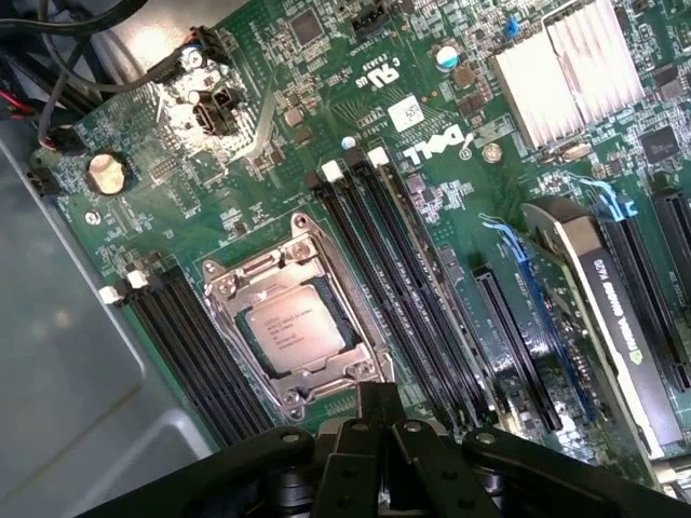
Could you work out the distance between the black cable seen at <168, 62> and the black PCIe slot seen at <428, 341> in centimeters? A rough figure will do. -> The actual distance between the black cable seen at <168, 62> and the black PCIe slot seen at <428, 341> is close to 18 centimeters.
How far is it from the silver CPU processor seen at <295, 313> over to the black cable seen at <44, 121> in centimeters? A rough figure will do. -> The black cable seen at <44, 121> lies at a distance from the silver CPU processor seen at <295, 313> of about 14 centimeters.
